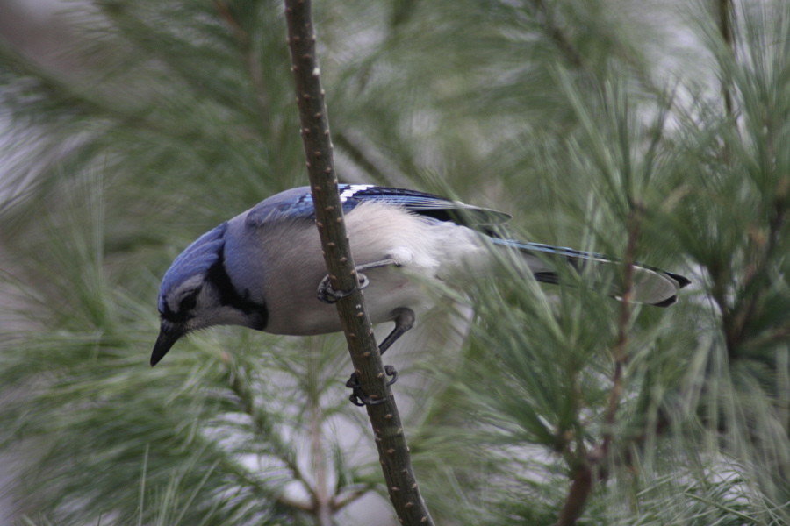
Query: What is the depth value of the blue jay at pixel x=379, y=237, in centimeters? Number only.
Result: 53.4
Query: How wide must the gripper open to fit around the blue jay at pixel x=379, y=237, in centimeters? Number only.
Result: 8.3
